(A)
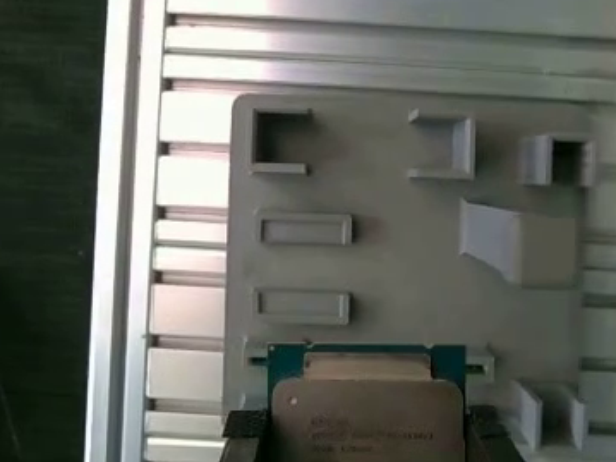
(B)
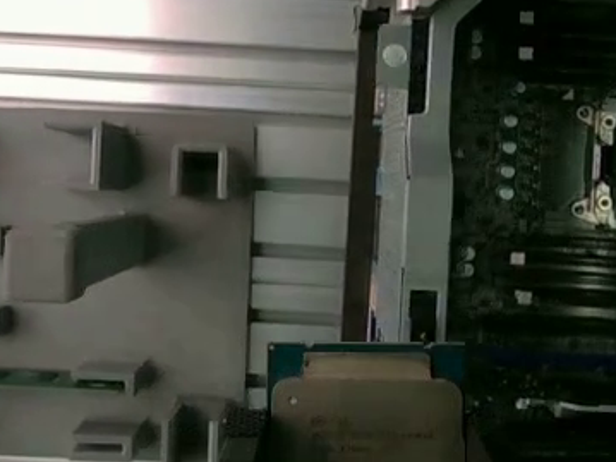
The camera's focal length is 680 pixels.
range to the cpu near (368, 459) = 15.4 centimetres
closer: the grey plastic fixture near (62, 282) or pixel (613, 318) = the grey plastic fixture near (62, 282)
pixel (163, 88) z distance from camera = 41.2 centimetres
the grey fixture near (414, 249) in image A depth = 41.7 centimetres
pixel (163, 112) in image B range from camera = 40.8 centimetres
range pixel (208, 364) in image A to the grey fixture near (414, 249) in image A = 14.6 centimetres
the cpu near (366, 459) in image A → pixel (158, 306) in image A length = 29.7 centimetres
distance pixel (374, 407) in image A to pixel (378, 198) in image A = 26.8 centimetres
